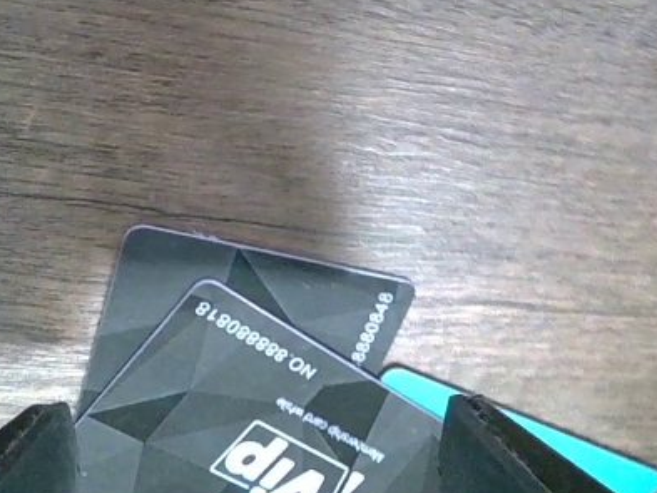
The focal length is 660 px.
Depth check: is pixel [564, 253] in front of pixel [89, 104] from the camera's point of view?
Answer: no
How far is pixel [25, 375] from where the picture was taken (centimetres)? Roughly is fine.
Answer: around 11 centimeters
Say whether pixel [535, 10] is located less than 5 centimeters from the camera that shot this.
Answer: no
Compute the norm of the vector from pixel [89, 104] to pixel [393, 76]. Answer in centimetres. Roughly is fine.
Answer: around 5 centimeters
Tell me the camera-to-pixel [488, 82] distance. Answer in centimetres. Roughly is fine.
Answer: around 11 centimeters
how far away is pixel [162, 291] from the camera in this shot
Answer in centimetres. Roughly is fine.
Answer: around 11 centimeters
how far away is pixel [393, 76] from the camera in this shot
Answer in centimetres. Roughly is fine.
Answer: around 10 centimeters
